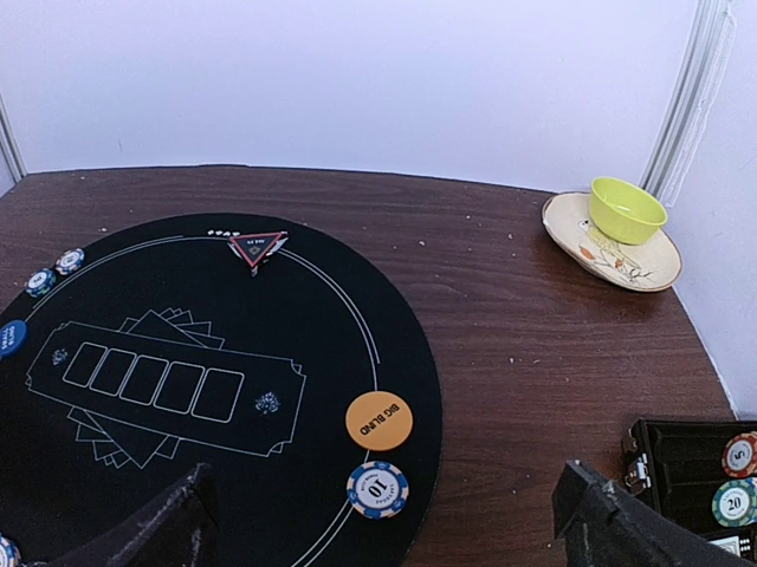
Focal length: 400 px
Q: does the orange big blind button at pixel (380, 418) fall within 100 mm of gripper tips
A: no
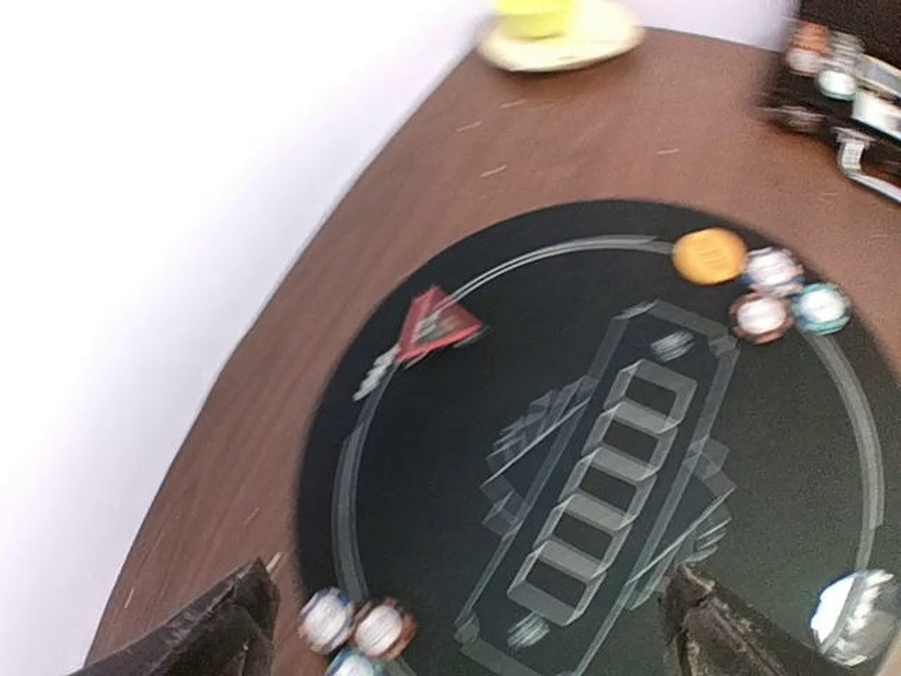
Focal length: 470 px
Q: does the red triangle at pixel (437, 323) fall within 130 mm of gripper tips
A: no
